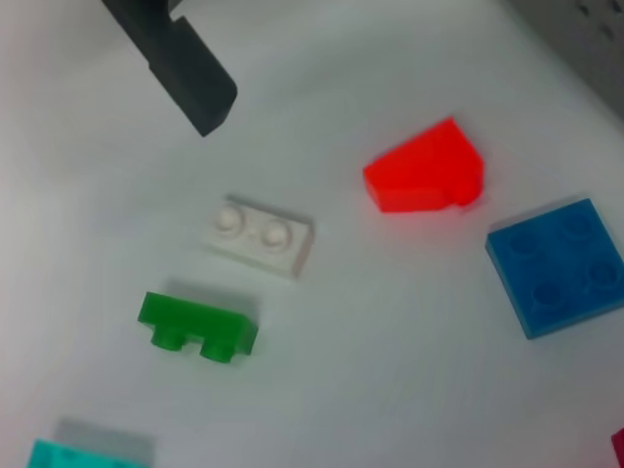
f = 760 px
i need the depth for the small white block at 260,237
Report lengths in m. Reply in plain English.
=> Maybe 0.232 meters.
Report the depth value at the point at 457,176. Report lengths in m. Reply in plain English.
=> The point at 457,176 sits about 0.223 meters away.
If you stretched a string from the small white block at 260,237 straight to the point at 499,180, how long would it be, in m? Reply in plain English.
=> My estimate is 0.076 meters.
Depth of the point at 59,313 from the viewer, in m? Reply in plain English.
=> I'd estimate 0.242 meters.
